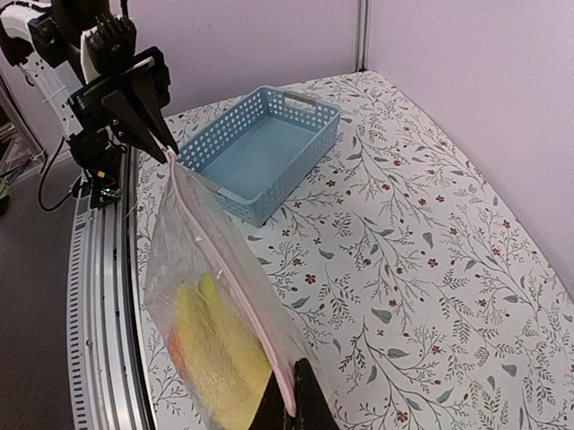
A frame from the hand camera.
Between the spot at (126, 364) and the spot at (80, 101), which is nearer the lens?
the spot at (80, 101)
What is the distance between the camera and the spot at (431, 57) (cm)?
59.1 centimeters
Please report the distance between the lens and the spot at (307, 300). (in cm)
43.2 centimeters
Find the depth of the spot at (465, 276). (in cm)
42.9 centimeters
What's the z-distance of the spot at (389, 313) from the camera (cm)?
40.8 centimeters
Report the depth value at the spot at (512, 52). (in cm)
38.6 centimeters
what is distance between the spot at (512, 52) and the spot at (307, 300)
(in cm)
55.4 centimeters
